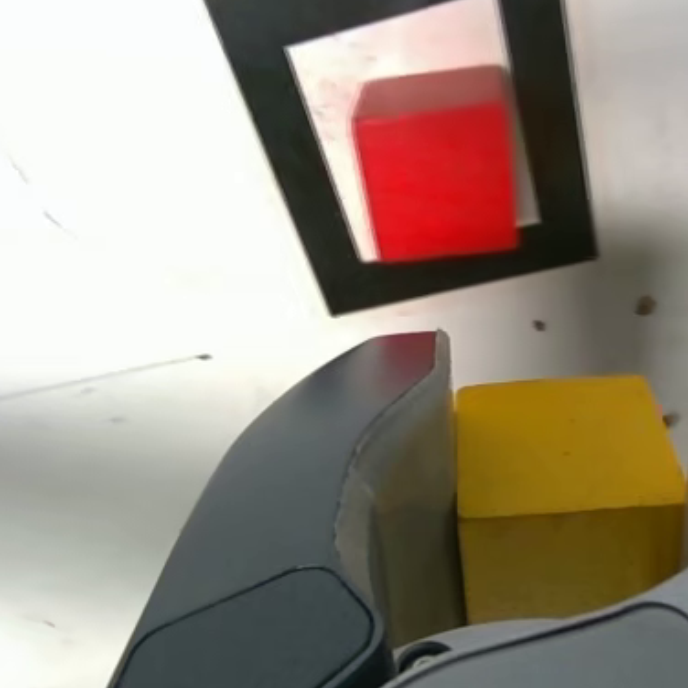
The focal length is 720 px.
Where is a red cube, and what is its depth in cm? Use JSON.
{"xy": [430, 134], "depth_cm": 18.0}
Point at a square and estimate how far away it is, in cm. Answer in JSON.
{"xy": [284, 10], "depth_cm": 19.9}
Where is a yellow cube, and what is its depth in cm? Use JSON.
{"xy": [569, 473], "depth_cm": 12.5}
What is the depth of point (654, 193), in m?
0.232
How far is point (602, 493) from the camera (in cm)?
12.0
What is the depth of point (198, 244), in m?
0.243
